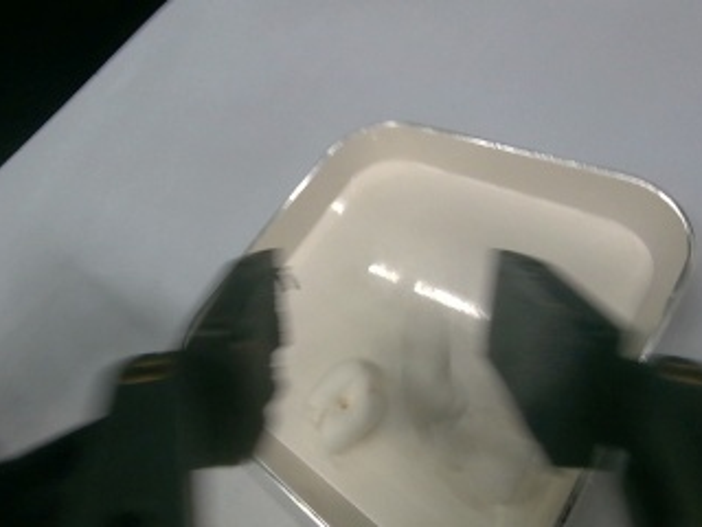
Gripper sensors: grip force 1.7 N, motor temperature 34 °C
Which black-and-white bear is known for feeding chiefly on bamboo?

The giant panda

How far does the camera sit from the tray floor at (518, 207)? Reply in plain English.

About 196 millimetres from the camera.

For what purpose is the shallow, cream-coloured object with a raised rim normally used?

Holding or carrying items

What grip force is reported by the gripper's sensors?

The reported grip force is 1.7 N.

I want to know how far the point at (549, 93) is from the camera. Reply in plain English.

Estimated at 227 millimetres.

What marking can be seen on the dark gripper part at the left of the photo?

A thin, yellowish stripe can be seen on it.

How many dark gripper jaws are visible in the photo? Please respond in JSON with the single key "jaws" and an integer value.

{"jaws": 2}

